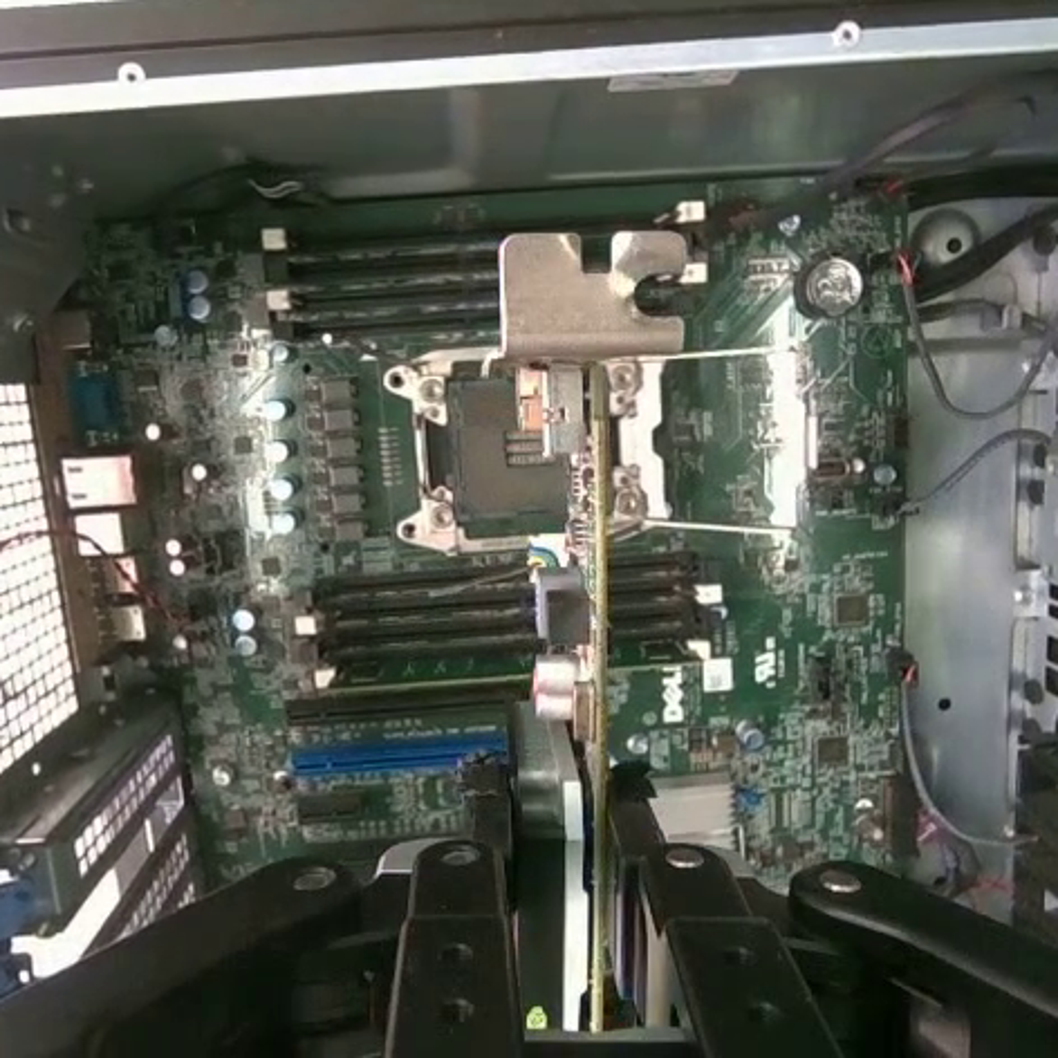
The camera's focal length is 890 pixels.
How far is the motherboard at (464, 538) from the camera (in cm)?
33.5
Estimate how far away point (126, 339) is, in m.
0.319
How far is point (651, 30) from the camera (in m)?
0.169
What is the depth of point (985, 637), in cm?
36.6
